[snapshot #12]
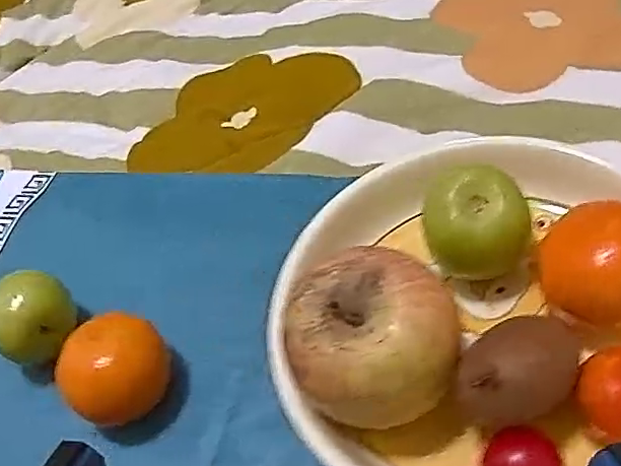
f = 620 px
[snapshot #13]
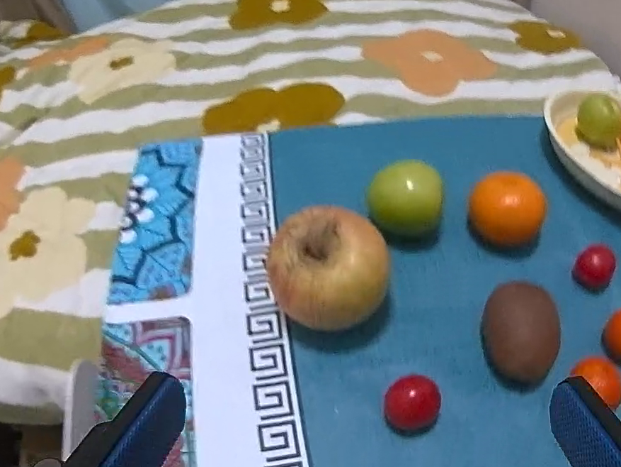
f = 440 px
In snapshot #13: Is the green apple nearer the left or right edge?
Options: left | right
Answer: right
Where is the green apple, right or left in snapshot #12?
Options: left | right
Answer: right
